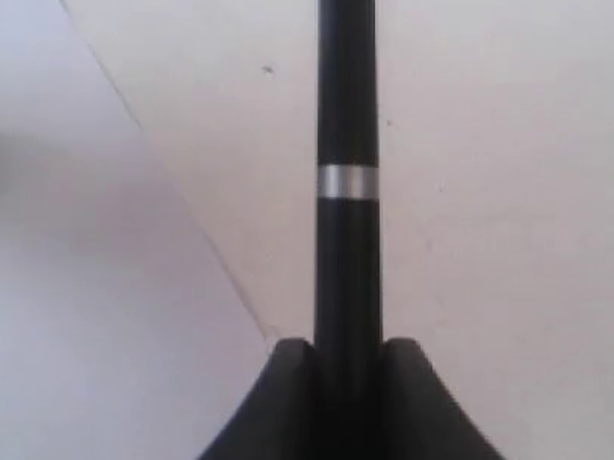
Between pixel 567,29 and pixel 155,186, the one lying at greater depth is pixel 155,186.
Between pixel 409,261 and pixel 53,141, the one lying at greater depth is pixel 53,141.
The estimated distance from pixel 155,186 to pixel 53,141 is 0.041 metres.
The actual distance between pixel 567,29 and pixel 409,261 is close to 0.074 metres.
